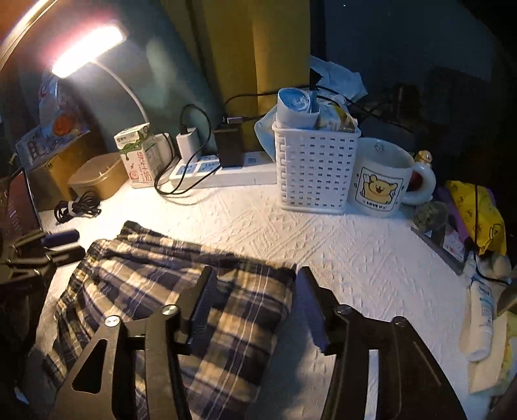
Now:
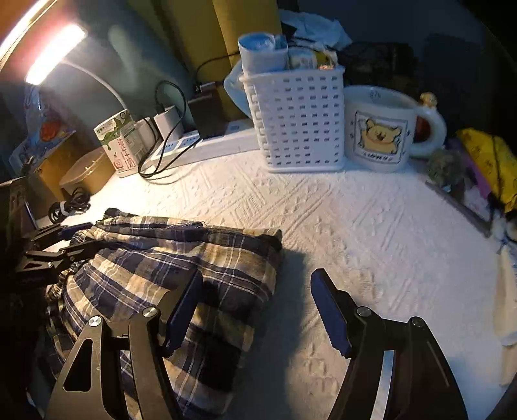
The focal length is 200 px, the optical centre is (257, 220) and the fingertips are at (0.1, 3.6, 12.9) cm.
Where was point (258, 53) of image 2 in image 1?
[295, 112]
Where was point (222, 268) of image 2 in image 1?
[252, 292]
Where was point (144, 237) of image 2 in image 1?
[179, 259]
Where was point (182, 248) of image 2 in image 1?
[216, 272]
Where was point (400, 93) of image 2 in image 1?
[401, 149]
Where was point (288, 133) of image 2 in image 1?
[305, 180]
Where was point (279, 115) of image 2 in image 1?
[301, 165]
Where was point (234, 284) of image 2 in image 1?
[264, 305]
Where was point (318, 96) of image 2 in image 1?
[335, 154]
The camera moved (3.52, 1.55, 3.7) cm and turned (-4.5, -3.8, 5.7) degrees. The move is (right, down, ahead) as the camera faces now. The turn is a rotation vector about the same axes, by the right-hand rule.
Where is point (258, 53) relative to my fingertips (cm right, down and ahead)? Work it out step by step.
In image 1: (295, 112)
Lens distortion: too large to triangulate
Depth by eye ≈ 12.1 cm
Right of the camera ≈ 0.1 cm
Down from the camera ≈ -13.8 cm
Offset = (right, down, depth) - fingertips = (0.1, -13.8, 12.1) - (0.1, 3.6, 12.9) = (0.0, -17.4, -0.8) cm
Between the fingers? no
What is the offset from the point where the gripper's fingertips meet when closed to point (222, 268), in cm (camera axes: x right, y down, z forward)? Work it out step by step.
In image 1: (252, 292)
Lens distortion: small
Without the rotation = (252, 292) rotated by (4.5, 3.8, -5.7) degrees = (271, 274)
Parallax in x = 271 - 222 = 49 px
Pixels from centre = 271 - 257 = 14 px
Depth = (focal length · move right - pixels from centre · move ahead) / parallax = (200 · 3.52 - 14 · 3.7) / 49 = (704 - 51.8) / 49 = 652.2 / 49 = 13.3 cm
Right of the camera = (x - centre x) · depth / focal length = (222 - 257) · 13.3 / 200 = -2.3 cm
Down from the camera = (y - centre y) · depth / focal length = (268 - 220) · 13.3 / 200 = 3.2 cm
Offset = (right, down, depth) - fingertips = (-2.3, 3.2, 13.3) - (0.1, 3.6, 12.9) = (-2.4, -0.4, 0.4) cm
Between the fingers? maybe
